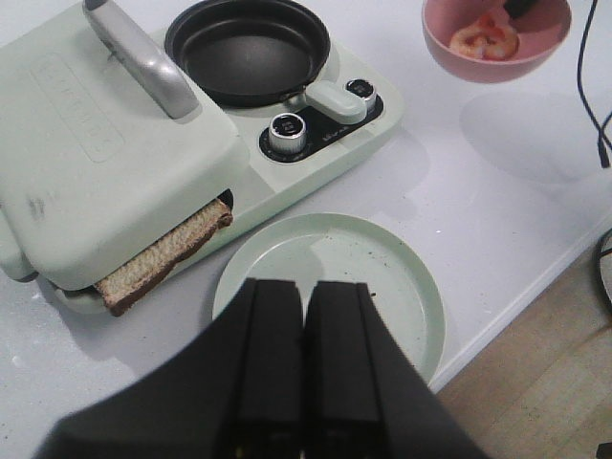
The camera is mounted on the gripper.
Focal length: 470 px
Query: Quick one: the spot at pixel x=487, y=111 or the spot at pixel x=226, y=349, which is farther out from the camera?
[a] the spot at pixel x=226, y=349 [b] the spot at pixel x=487, y=111
Result: b
Query: How much distance lies between the spot at pixel x=487, y=111 and the spot at pixel x=165, y=279, point to point?
[a] 23.3 centimetres [b] 39.9 centimetres
Result: b
Query: So how far away from us is the spot at pixel x=165, y=279 in this picture?
[a] 66.1 centimetres [b] 25.4 centimetres [c] 15.7 centimetres [d] 40.9 centimetres
Result: d
